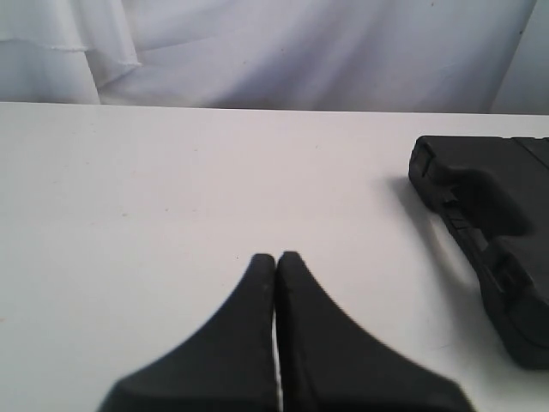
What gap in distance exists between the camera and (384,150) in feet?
1.916

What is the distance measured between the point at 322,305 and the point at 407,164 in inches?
19.56

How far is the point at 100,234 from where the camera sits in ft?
1.383

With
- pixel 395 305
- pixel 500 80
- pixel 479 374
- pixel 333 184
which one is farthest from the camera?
pixel 500 80

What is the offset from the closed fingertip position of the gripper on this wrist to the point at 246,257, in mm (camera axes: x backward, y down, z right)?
(-277, 34, -26)

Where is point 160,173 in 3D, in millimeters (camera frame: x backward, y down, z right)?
(-521, -16, -138)

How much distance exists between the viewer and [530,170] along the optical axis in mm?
420

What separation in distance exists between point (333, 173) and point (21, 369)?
370mm

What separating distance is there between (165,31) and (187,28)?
0.042 meters

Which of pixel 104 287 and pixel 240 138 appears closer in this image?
pixel 104 287

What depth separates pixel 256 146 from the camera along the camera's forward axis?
587 millimetres

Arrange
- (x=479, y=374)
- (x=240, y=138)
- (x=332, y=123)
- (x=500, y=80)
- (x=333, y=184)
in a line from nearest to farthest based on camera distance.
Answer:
(x=479, y=374) → (x=333, y=184) → (x=240, y=138) → (x=332, y=123) → (x=500, y=80)

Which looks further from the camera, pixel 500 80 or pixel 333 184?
pixel 500 80

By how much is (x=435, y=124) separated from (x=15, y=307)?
59.4 cm

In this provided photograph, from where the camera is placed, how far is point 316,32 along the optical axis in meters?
0.796

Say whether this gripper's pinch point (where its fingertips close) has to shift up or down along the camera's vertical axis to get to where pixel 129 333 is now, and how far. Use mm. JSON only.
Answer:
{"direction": "down", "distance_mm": 80}

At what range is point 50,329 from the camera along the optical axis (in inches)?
12.86

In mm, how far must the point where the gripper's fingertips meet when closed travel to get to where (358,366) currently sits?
59

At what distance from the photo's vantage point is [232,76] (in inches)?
32.81

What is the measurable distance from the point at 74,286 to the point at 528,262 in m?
0.359

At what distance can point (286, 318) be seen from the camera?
88 millimetres

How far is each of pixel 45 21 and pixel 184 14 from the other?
0.233m

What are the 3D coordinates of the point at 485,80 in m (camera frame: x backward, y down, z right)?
(-0.863, -0.216, 0.431)

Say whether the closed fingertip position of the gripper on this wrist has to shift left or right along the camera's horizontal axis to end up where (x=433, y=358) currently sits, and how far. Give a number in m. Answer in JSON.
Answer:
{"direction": "right", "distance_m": 0.116}

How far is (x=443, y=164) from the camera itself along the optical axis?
16.95 inches

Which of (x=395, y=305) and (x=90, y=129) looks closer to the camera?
(x=395, y=305)

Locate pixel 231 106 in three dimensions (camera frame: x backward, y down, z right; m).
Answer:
(-0.862, -0.165, -0.085)
